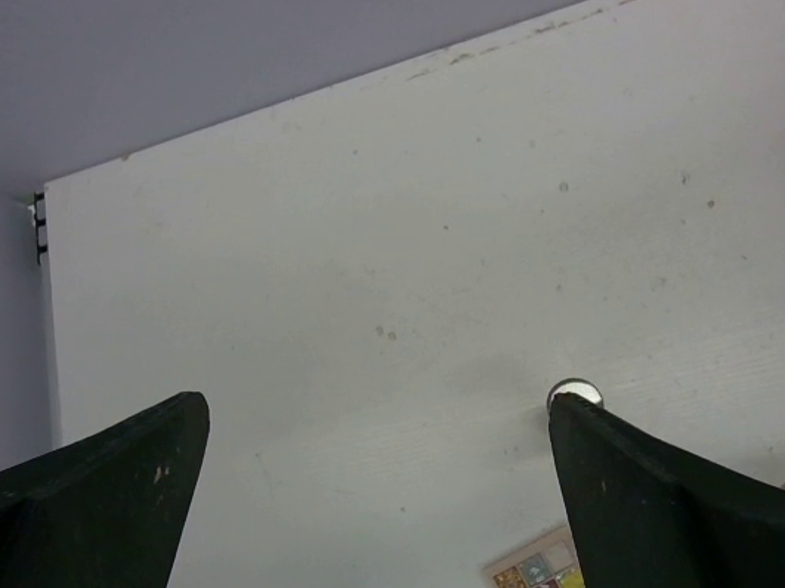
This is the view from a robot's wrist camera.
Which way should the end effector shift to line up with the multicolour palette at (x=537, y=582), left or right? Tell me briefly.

Measured against the claw, the multicolour palette at (x=537, y=582) lies right.

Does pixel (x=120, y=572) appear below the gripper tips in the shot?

Yes.

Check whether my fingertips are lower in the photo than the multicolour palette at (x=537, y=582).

No.

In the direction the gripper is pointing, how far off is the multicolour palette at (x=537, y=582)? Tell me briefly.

The axial distance from the jaws to the multicolour palette at (x=537, y=582) is 4.0 centimeters.

